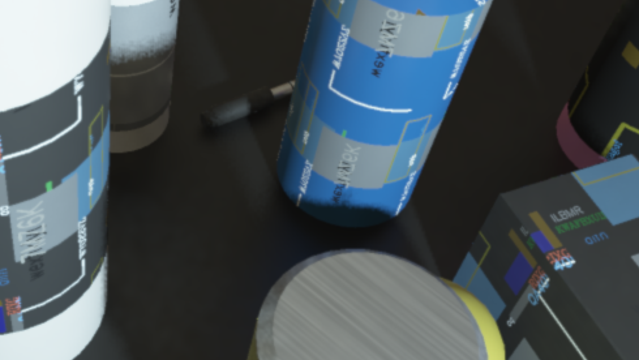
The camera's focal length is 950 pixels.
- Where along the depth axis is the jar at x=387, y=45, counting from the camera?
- Depth: 353mm.
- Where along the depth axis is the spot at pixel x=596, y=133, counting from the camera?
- Depth: 477mm.
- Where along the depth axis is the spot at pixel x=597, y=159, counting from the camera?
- Depth: 484mm.
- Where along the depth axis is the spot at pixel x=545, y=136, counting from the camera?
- Depth: 506mm.
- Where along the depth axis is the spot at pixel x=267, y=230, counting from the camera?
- Depth: 433mm.
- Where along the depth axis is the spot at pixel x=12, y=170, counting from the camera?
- Depth: 267mm.
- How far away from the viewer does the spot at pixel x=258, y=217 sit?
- That's 437mm.
